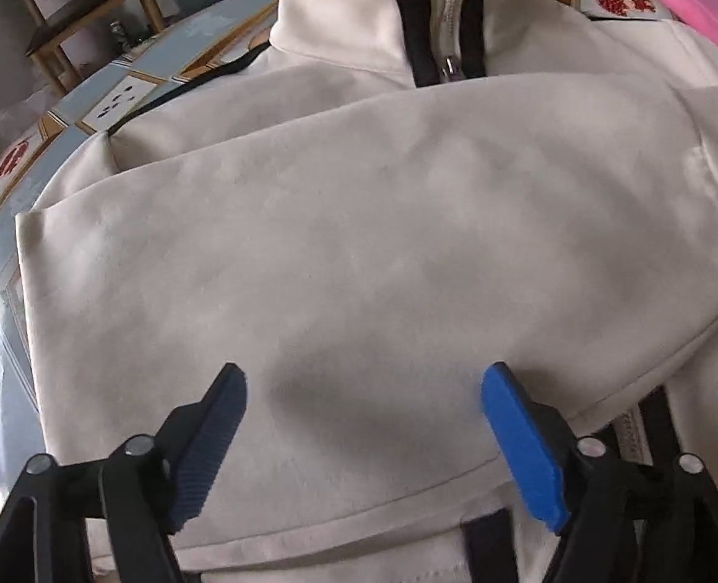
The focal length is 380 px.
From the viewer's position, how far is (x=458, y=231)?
0.133 meters

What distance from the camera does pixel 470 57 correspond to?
166mm

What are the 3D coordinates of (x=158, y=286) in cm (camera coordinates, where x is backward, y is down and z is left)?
(-12.5, -0.1, 7.3)

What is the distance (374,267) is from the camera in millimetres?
128

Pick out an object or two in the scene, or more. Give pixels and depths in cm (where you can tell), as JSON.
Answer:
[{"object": "cream zip-neck jacket", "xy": [360, 242], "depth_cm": 13.2}, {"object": "patterned blue tablecloth", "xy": [125, 94], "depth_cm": 22.5}, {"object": "wooden chair", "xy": [75, 1]}]

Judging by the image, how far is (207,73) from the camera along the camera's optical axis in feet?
0.642

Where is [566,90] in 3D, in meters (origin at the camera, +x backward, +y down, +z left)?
(-0.141, -0.094, -0.098)

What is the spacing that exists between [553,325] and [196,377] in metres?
0.116

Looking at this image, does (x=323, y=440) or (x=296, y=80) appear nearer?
(x=323, y=440)

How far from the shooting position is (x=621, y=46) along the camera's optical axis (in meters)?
0.166

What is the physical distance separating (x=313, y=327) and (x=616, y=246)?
0.381 feet

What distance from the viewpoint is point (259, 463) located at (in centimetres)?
10.3

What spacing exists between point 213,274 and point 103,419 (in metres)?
0.068

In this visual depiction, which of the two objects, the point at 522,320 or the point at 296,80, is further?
the point at 296,80

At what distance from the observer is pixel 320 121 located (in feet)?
0.508

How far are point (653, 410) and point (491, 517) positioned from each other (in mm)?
71

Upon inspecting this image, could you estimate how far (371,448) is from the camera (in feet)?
0.339

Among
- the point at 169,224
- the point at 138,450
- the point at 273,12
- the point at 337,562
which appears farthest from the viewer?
the point at 273,12
